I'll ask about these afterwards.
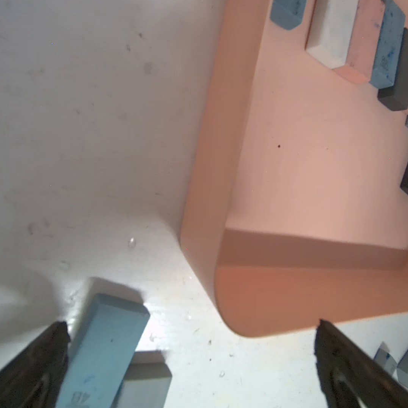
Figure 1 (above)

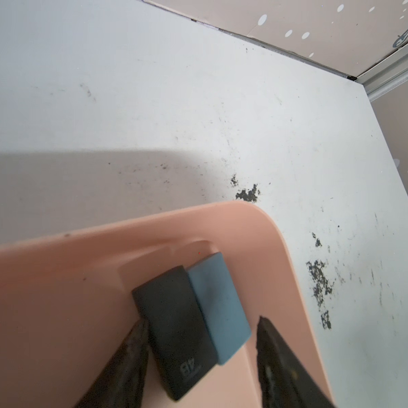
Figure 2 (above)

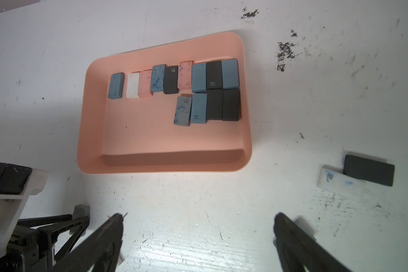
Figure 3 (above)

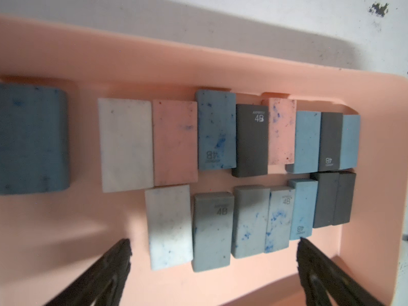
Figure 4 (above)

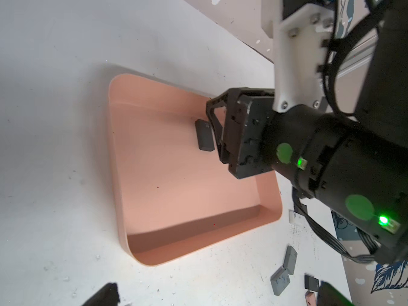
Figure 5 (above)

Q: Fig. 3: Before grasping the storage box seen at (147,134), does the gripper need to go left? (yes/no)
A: Yes
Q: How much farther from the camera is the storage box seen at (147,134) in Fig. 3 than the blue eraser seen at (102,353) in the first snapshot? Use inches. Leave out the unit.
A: 6
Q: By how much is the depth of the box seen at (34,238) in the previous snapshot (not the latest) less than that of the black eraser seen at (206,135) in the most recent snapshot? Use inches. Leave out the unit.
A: 9
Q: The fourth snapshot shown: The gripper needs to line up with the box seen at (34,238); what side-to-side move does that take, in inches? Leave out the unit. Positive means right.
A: -4
